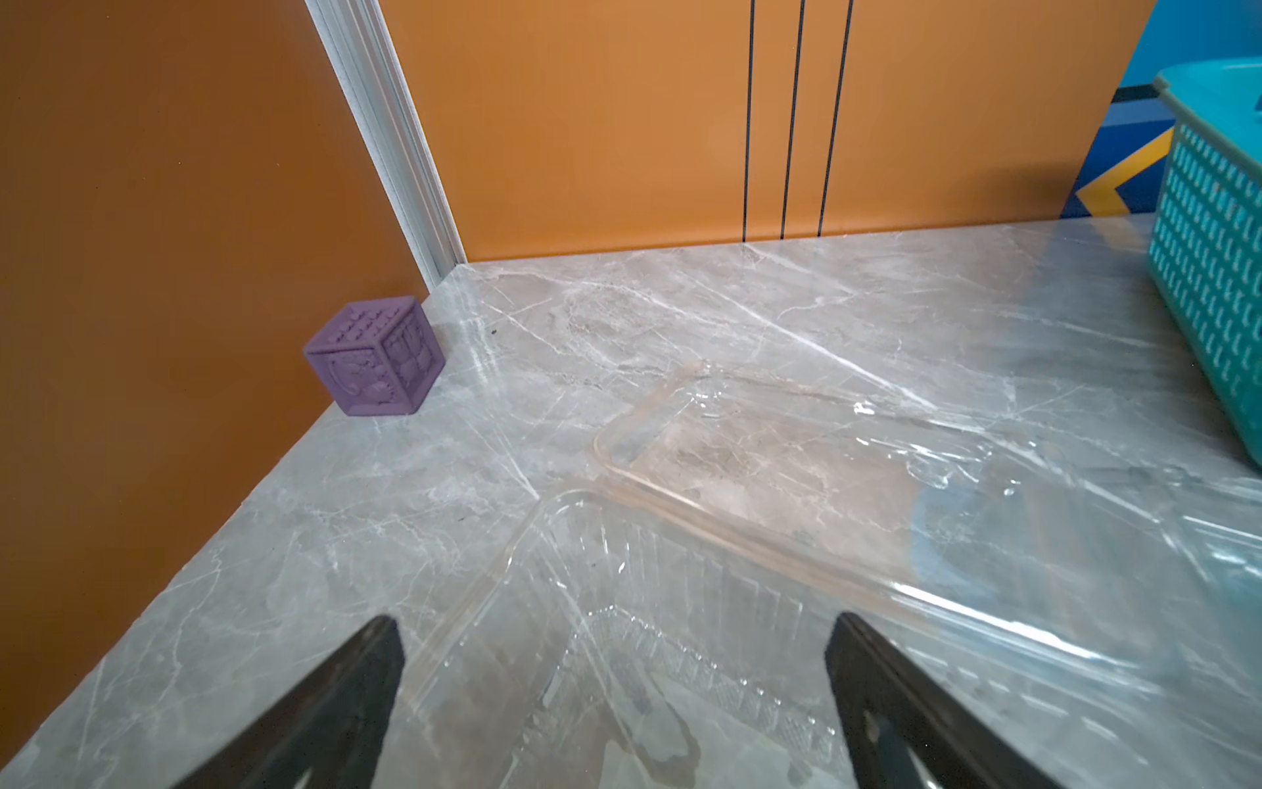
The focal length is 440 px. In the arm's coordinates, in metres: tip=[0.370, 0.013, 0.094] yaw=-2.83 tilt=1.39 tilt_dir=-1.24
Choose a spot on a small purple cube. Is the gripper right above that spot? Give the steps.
Small purple cube: pixel (374, 354)
Where the gripper would land: (649, 764)
Offset right in the picture ≈ -0.158 m
Offset up in the picture ≈ 0.188 m
Picture right, in the arm's axes = (cos(yaw), sin(yaw)) = (cos(-2.83), sin(-2.83)) = (-0.952, -0.307)
Picture up, in the arm's axes = (-sin(yaw), cos(yaw)) = (0.307, -0.952)
Move = offset right × picture right + offset up × picture up = -0.158 × (-0.952, -0.307) + 0.188 × (0.307, -0.952) = (0.208, -0.130) m
Target = tip + move = (0.370, 0.013) + (0.208, -0.130) = (0.578, -0.117) m
Distance to move = √(0.208² + (-0.130)²) = 0.245 m
Lined up (within 0.02 m)? 0.245 ≥ 0.02, so no
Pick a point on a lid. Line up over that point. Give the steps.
Lid: pixel (935, 505)
Where the gripper would land: (649, 764)
Offset right in the picture ≈ 0.134 m
Offset up in the picture ≈ 0.083 m
Picture right, in the arm's axes = (cos(yaw), sin(yaw)) = (cos(-2.83), sin(-2.83)) = (-0.952, -0.307)
Picture up, in the arm's axes = (-sin(yaw), cos(yaw)) = (0.307, -0.952)
Move = offset right × picture right + offset up × picture up = 0.134 × (-0.952, -0.307) + 0.083 × (0.307, -0.952) = (-0.102, -0.120) m
Target = tip + move = (0.370, 0.013) + (-0.102, -0.120) = (0.268, -0.107) m
Distance to move = √((-0.102)² + (-0.120)²) = 0.157 m
Lined up already (within 0.02 m)? 0.157 ≥ 0.02, so no
